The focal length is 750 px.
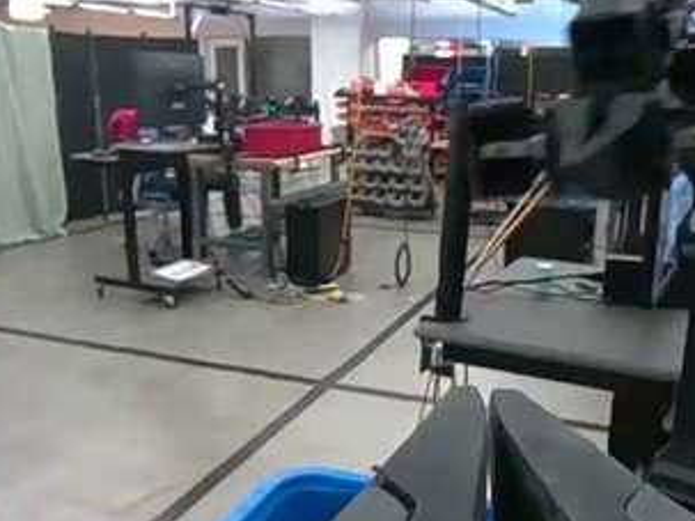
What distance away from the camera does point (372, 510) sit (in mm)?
67

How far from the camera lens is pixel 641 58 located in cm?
38.5

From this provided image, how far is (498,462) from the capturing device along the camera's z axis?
8.8cm

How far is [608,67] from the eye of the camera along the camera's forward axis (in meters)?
0.39

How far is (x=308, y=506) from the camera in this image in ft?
2.19

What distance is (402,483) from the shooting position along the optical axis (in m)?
0.07

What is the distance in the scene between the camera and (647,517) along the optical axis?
63 mm

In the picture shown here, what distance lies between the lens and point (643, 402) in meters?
1.06

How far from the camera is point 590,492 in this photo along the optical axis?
0.07m
